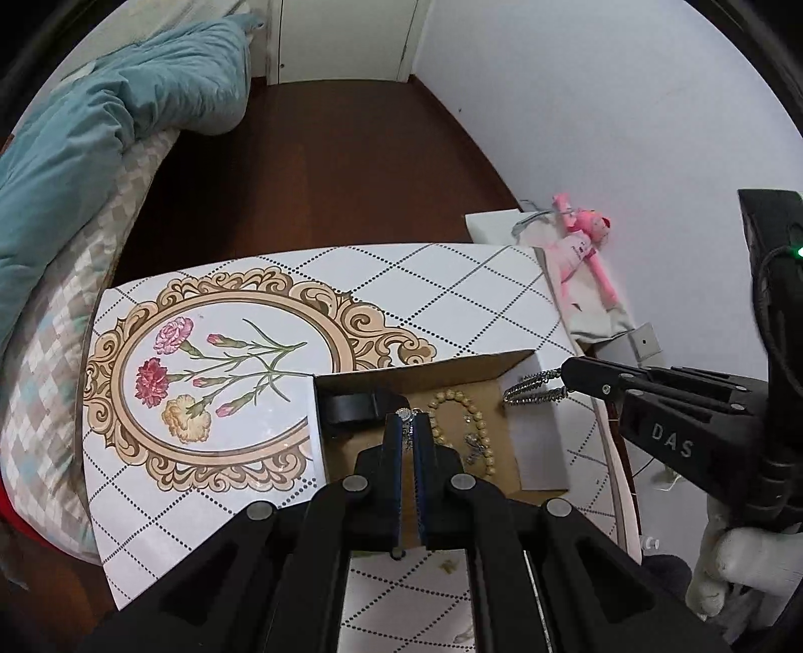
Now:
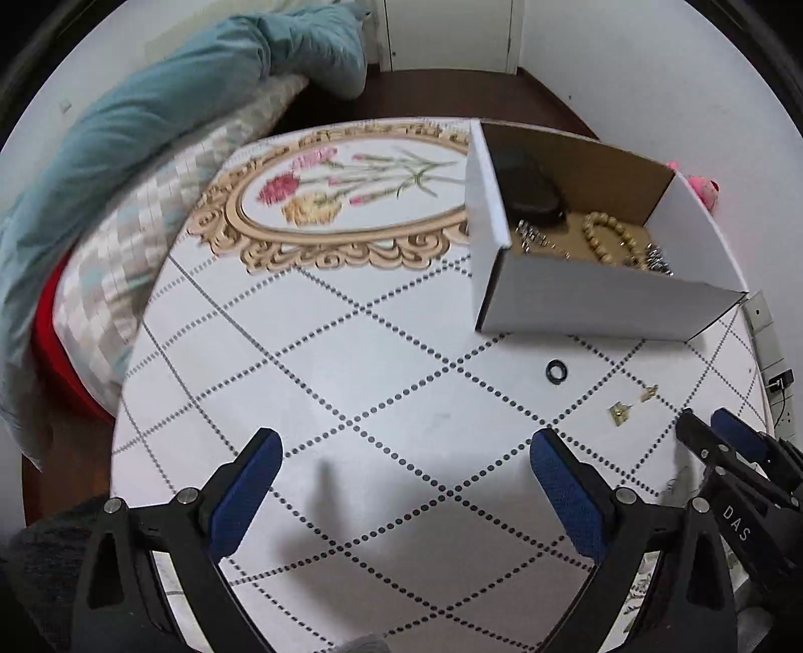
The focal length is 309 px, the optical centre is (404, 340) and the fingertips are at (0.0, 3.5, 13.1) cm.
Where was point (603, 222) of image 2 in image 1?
[450, 398]
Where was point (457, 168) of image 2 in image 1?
[308, 351]
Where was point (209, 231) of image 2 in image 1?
[109, 431]
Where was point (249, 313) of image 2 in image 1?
[177, 526]
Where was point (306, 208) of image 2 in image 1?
[182, 418]
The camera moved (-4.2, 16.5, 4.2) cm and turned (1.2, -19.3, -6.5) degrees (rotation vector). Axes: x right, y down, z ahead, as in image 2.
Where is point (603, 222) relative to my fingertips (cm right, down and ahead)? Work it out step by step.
In image 1: (450, 398)
Lens distortion: too large to triangulate
Depth ≈ 20.1 cm
Right of the camera ≈ 16.3 cm
Down from the camera ≈ -9.7 cm
Offset = (right, down, depth) - fingertips = (16.3, -9.7, 20.1) - (0.0, 3.5, 13.1) = (16.3, -13.2, 7.0) cm
Would closing now pinch that exact spot? no
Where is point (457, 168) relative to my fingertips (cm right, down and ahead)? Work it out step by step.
In image 1: (308, 351)
Lens distortion: too large to triangulate
Depth ≈ 24.1 cm
Right of the camera ≈ 4.7 cm
Down from the camera ≈ -15.3 cm
Offset = (right, down, depth) - fingertips = (4.7, -15.3, 24.1) - (0.0, 3.5, 13.1) = (4.7, -18.8, 11.0) cm
Would closing now pinch that exact spot? no
